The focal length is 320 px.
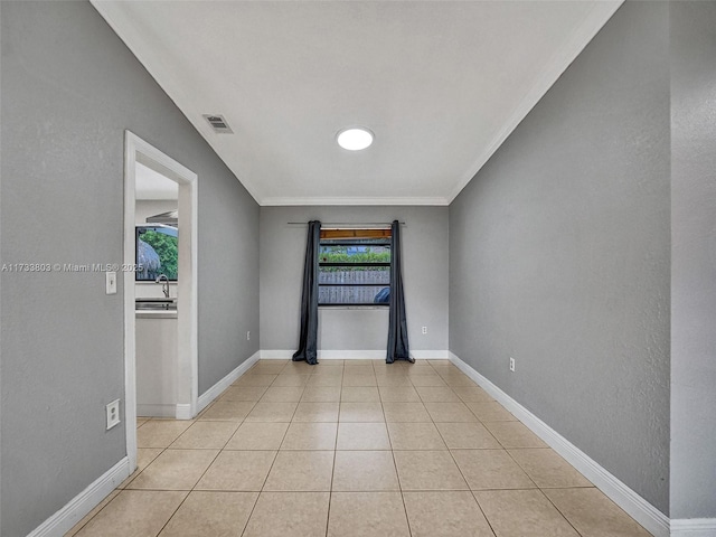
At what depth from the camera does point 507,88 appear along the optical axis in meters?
2.17

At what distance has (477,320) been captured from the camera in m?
3.46

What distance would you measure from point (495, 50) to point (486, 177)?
59.7 inches

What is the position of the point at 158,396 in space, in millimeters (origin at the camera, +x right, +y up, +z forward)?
(-1585, -1016, 2570)

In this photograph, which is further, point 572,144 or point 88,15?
point 572,144

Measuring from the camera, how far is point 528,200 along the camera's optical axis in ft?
7.80

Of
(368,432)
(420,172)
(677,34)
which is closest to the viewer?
(677,34)

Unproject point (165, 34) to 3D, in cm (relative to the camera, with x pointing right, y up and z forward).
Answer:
(-105, 127, 176)

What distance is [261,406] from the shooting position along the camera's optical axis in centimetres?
284

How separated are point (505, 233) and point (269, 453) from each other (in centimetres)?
246

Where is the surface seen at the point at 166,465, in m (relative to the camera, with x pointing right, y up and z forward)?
(-1.14, -1.17, 1.92)

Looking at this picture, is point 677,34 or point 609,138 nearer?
point 677,34

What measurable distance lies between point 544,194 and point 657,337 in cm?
114

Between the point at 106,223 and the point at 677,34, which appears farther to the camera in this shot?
the point at 106,223

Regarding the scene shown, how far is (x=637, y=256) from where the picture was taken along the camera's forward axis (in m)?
1.44

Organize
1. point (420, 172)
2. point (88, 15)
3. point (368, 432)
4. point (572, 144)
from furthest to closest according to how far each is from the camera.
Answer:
point (420, 172) > point (368, 432) > point (572, 144) > point (88, 15)

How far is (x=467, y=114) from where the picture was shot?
97.6 inches

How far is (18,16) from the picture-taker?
1230 millimetres

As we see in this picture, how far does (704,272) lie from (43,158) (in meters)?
2.72

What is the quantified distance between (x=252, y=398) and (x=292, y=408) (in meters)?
0.49

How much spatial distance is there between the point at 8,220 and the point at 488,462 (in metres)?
2.60

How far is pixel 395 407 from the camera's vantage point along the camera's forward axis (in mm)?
2822

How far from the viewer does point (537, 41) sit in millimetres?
1770
